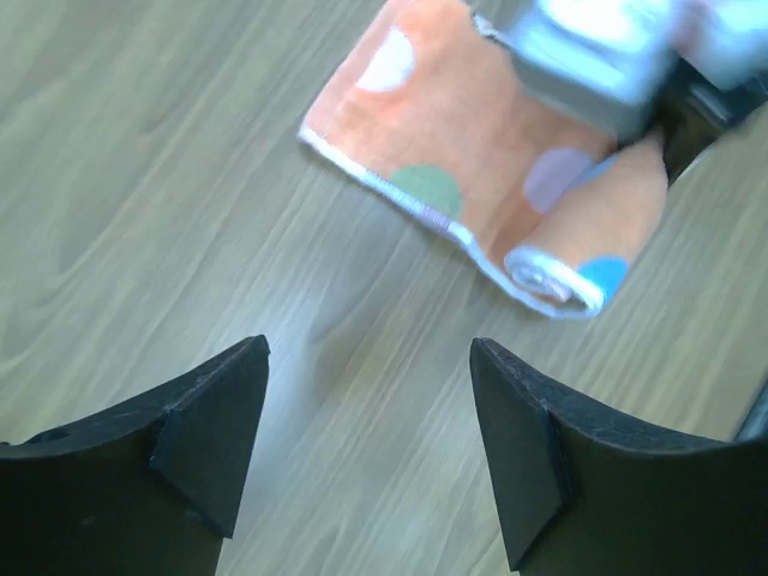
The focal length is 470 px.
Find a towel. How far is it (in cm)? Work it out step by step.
Position in the image: (425, 114)
Edges: (349, 54), (637, 254)
Apparent size = sqrt((637 - 349)**2 + (254 - 54)**2) = 351 px
Real size ~ 19.5 cm
Depth = focal length * real size / apparent size = 470 * 19.5 / 351 = 26.1 cm
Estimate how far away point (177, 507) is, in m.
0.09
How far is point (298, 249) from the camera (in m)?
0.27
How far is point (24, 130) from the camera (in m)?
0.27
